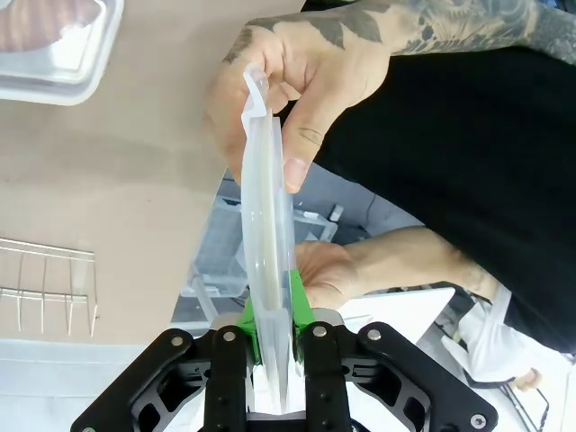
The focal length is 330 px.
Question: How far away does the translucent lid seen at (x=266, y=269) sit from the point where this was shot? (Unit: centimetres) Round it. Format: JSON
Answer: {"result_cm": 11}

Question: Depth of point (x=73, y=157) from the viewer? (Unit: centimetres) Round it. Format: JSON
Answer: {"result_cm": 33}

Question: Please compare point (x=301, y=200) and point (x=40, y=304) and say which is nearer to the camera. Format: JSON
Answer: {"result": "point (x=40, y=304)"}

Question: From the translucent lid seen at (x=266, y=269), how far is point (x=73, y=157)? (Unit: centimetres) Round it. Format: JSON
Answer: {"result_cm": 35}

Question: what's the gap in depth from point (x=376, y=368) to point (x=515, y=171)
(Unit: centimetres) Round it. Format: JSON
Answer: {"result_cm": 19}

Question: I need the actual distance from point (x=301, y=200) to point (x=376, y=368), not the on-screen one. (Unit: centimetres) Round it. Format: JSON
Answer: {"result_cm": 166}

